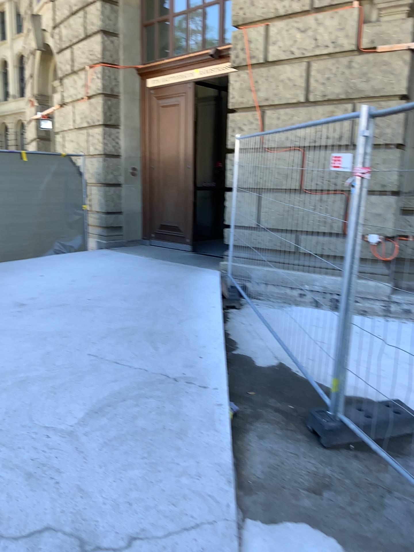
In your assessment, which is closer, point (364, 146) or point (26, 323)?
point (364, 146)

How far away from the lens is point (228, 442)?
2.69 meters

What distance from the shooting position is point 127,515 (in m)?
2.09

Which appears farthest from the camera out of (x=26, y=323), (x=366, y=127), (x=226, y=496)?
(x=26, y=323)

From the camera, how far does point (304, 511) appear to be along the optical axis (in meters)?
2.25

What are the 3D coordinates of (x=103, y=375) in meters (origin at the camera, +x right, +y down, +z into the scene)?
(-0.77, 0.75, 3.41)

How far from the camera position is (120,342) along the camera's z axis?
402cm

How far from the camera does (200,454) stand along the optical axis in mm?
2535

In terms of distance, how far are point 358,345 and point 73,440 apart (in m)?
2.79

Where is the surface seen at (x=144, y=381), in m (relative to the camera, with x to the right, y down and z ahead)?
(-0.46, 0.78, 3.34)

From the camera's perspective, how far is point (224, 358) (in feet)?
13.5

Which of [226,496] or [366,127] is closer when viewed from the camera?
[226,496]

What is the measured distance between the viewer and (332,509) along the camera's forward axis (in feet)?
7.45

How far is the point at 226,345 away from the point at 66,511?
8.57 feet

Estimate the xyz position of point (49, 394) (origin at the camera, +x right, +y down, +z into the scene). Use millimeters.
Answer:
(-1064, 808, 3102)

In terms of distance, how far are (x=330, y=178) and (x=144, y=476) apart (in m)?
2.06

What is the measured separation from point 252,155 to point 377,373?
2.42 m

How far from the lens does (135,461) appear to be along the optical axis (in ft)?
8.06

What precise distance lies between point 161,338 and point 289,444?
1666 millimetres

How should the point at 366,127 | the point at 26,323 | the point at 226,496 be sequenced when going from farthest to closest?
the point at 26,323 > the point at 366,127 > the point at 226,496

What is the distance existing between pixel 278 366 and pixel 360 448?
1282 millimetres

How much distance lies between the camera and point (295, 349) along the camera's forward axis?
4387 millimetres

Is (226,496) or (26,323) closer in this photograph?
(226,496)
